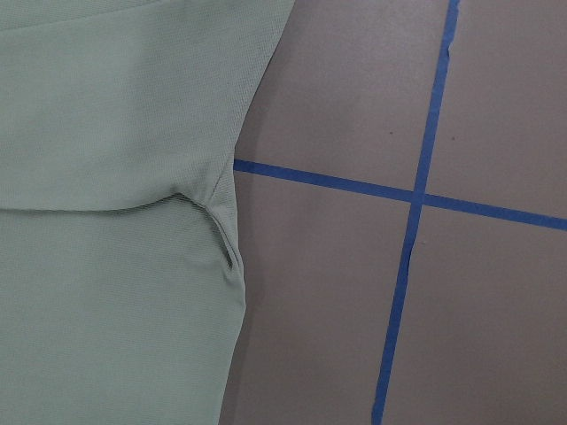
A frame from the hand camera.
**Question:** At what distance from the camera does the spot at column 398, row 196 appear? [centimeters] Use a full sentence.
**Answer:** In camera coordinates, the spot at column 398, row 196 has a depth of 35.8 centimeters.

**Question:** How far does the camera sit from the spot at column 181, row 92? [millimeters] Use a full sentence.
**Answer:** In camera coordinates, the spot at column 181, row 92 has a depth of 353 millimeters.

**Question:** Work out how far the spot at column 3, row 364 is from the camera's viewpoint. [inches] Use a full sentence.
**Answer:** The spot at column 3, row 364 is at a depth of 13.8 inches.

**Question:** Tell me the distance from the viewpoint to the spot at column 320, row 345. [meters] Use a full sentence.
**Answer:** In camera coordinates, the spot at column 320, row 345 has a depth of 0.356 meters.

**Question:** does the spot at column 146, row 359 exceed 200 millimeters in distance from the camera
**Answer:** Yes.

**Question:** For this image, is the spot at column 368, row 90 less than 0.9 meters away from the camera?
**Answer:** Yes.

